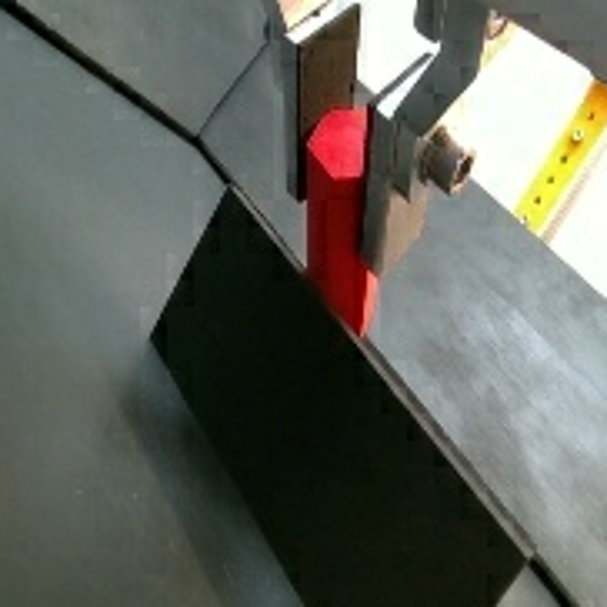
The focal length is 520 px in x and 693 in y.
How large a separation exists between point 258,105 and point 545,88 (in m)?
0.680

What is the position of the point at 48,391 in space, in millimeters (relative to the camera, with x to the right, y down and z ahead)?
(-61, 16, 126)

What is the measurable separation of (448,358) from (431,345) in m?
0.014

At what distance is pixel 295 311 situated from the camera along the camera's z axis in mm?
151

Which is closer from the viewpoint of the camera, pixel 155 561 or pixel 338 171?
pixel 155 561

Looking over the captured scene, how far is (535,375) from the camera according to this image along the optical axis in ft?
1.262

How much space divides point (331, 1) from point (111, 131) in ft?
0.772

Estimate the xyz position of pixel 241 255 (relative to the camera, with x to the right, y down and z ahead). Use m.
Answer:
(-0.019, -0.011, 0.164)

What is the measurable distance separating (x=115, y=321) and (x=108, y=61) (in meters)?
0.301

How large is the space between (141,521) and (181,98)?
41.8cm

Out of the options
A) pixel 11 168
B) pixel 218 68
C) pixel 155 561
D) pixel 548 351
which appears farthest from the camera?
pixel 218 68

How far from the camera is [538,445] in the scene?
35.4cm

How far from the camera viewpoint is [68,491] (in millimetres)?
108

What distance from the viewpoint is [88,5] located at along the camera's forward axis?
402mm

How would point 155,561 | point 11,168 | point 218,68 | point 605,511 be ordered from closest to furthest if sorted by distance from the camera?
point 155,561
point 11,168
point 605,511
point 218,68

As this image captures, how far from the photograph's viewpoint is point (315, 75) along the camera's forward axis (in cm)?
13.3

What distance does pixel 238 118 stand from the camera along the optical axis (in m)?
0.533

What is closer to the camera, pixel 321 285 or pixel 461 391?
pixel 321 285

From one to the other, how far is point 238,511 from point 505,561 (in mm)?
71

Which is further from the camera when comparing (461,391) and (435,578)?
(461,391)

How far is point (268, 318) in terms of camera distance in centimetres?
15.6

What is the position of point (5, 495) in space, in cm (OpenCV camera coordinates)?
(-5.5, 2.7, 9.7)

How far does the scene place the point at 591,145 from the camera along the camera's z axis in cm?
50.0
